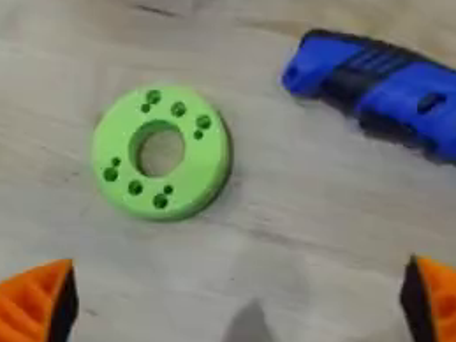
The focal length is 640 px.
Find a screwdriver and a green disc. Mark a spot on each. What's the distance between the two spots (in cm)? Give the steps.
Screwdriver: pixel (425, 104), depth ≈ 37.2 cm
Green disc: pixel (162, 108), depth ≈ 41.6 cm
Offset in the image plane ≈ 15.6 cm
Depth offset = 41.6 - 37.2 = 4.4 cm
Straight-line distance = √(offset in the image plane² + depth offset²) = √(15.6² + 4.4²) = 16.2 cm
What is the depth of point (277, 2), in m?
0.437
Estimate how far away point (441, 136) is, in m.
0.371
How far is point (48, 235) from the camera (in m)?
0.440
